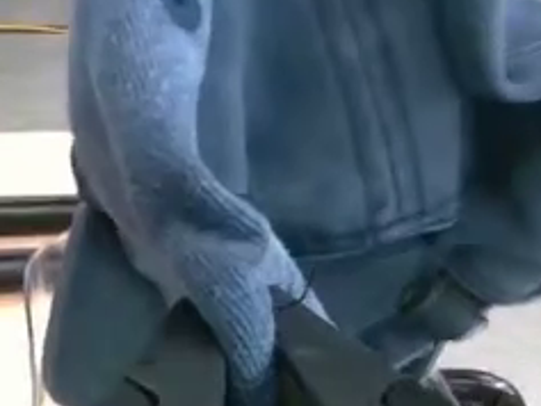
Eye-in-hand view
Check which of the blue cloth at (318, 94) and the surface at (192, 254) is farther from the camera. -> blue cloth at (318, 94)
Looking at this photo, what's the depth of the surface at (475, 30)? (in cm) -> 13.5
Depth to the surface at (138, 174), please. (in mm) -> 93
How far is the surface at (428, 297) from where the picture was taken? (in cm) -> 14.9
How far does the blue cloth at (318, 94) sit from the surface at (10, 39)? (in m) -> 2.419
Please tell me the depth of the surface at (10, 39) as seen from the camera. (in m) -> 2.333
